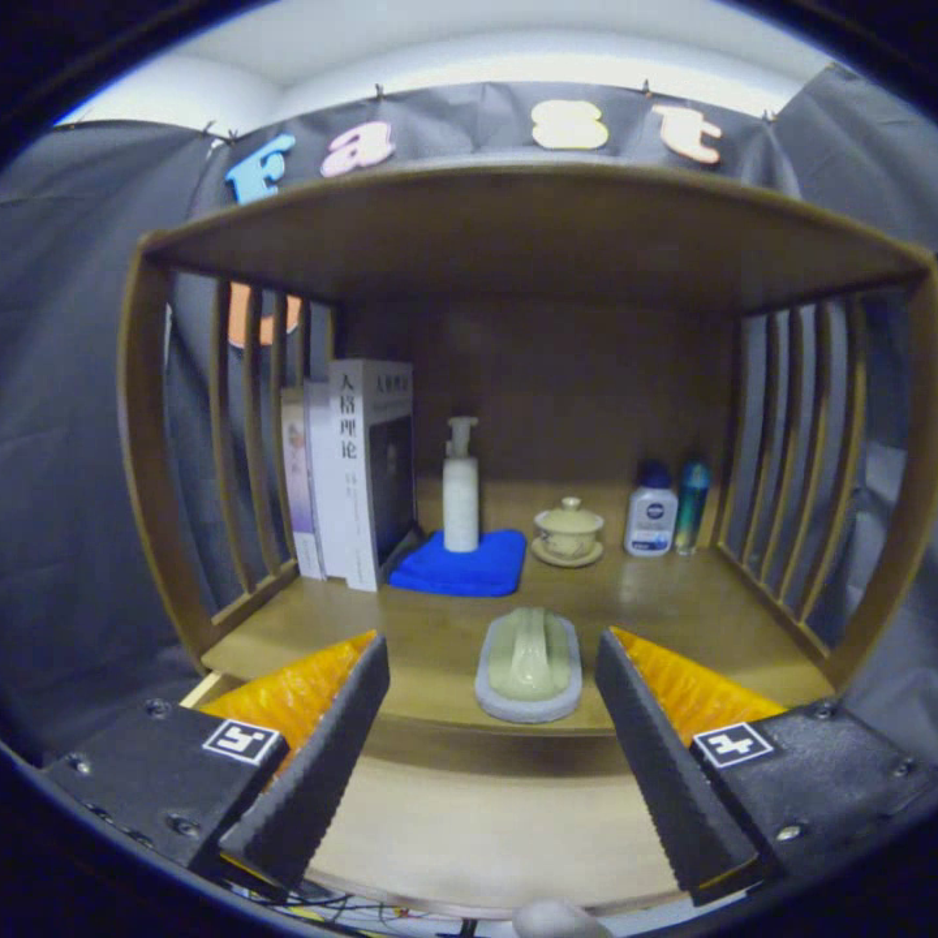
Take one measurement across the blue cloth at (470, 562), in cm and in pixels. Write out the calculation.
Real size ≈ 14.0 cm
Edges: (399, 562), (523, 562)
Size in pixels = 523 - 399 = 124 px
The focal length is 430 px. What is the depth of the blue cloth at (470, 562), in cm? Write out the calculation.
Depth = focal length * real size / size in pixels = 430 * 14.0 / 124 = 48.5 cm
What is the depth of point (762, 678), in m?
0.269
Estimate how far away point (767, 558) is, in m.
0.388
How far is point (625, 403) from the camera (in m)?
0.511
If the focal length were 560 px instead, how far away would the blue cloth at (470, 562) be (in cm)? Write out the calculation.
Depth = focal length * real size / size in pixels = 560 * 14.0 / 124 = 63.2 cm
